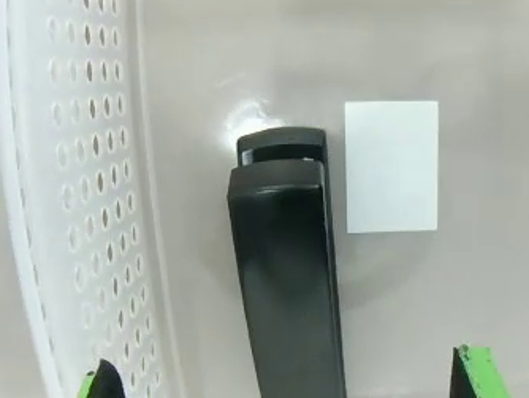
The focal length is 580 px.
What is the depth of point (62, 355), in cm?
15.1
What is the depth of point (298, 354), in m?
0.184
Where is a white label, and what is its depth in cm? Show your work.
Pixel: (393, 137)
Endpoints: (391, 102), (391, 230)
Apparent span = 230 − 102 = 128 px
Real span ≈ 4.9 cm
Distance = focal length × real span / apparent span = 580 × 4.9 / 128 = 22.2 cm
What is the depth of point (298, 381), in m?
0.189
